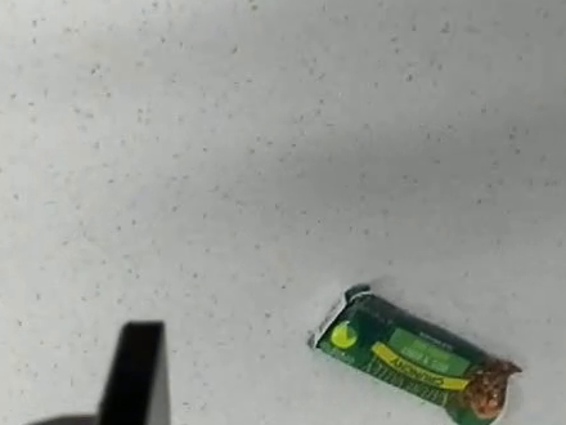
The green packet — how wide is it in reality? Around 4.1cm.
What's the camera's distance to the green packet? Around 53.0cm.
